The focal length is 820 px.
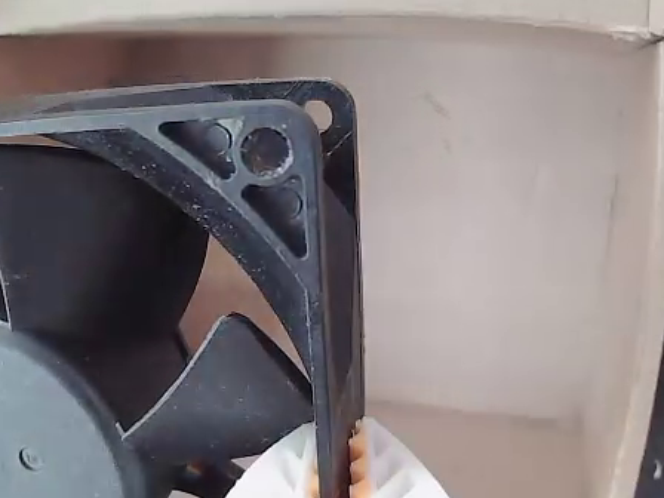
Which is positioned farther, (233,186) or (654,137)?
(654,137)

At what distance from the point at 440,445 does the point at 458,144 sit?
0.320 ft

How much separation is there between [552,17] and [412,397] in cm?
15.7

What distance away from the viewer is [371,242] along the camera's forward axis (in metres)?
0.27

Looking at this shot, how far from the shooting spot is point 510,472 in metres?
0.24

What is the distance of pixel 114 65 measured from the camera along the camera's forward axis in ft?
0.89

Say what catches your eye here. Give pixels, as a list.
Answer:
- cooling fan [70, 381]

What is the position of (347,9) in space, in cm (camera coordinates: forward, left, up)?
(16.2, -0.3, 5.0)

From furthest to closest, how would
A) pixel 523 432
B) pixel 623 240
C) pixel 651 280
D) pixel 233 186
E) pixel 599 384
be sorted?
pixel 523 432
pixel 599 384
pixel 623 240
pixel 651 280
pixel 233 186

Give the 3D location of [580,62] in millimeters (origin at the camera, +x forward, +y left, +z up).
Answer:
(237, -77, 59)

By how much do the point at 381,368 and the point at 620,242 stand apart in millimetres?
95

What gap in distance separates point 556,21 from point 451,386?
0.15m

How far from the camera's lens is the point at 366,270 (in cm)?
27.1

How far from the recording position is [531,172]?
0.25 metres

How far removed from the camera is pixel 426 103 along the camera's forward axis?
0.832 feet

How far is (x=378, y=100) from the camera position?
0.26 metres

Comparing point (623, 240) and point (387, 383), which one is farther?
point (387, 383)

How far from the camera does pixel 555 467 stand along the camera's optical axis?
0.796 ft
